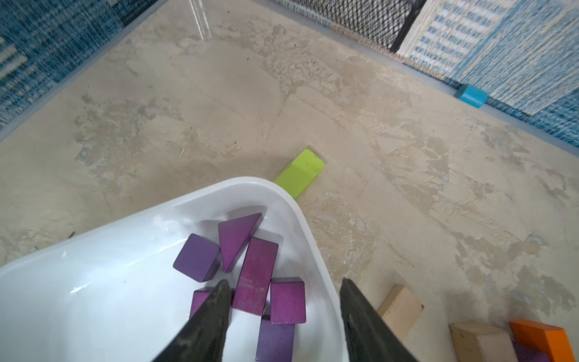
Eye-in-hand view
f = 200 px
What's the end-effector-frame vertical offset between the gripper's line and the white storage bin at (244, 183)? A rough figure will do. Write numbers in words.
Up: one centimetre.

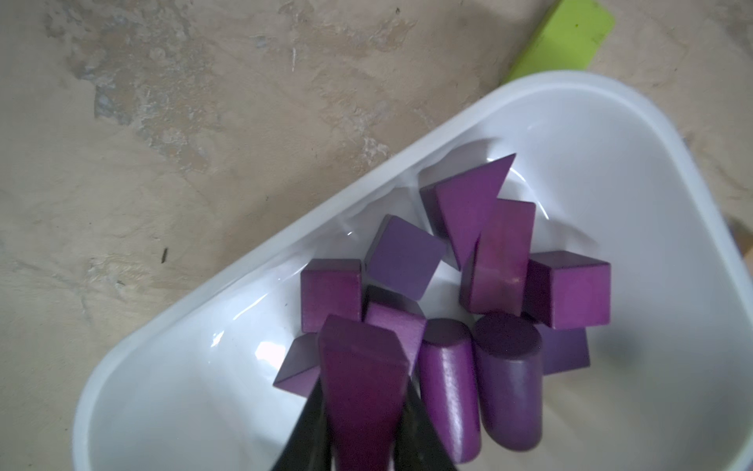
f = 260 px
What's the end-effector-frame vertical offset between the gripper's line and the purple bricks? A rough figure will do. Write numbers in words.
Up: one centimetre.

